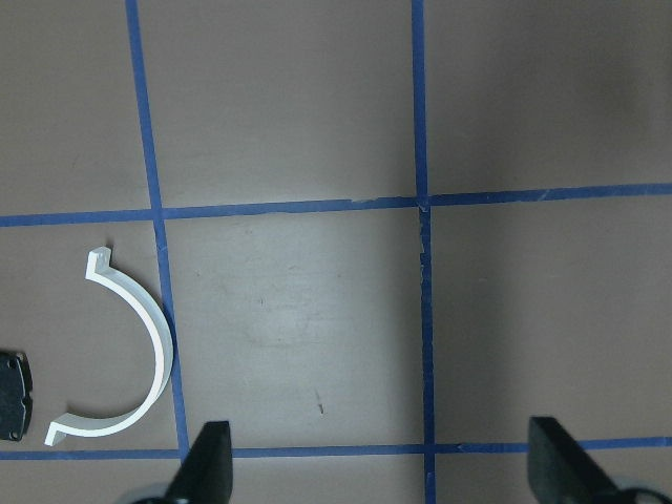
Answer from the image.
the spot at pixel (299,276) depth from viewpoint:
446 mm.
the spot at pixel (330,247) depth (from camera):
440 mm.
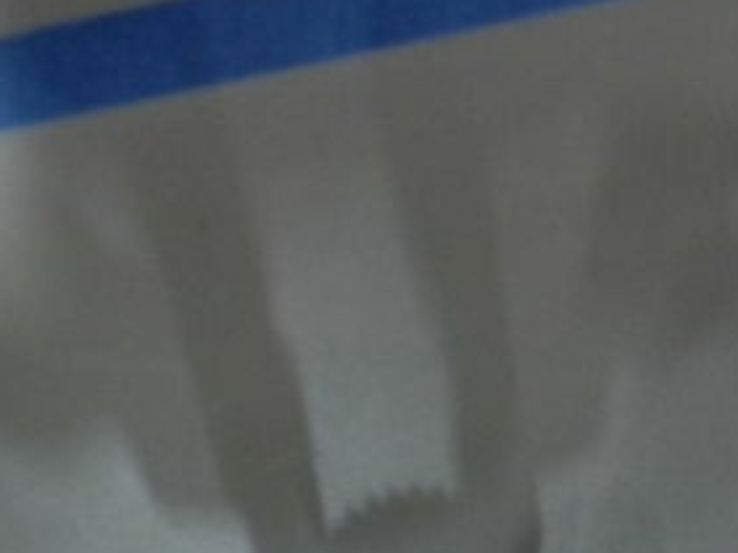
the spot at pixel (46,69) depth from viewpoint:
129 mm.
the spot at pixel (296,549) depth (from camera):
158 mm.
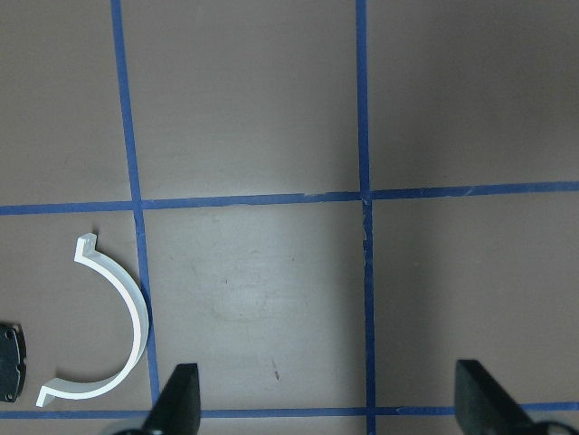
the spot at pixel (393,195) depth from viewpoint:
428 mm.
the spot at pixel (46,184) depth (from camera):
445 mm.
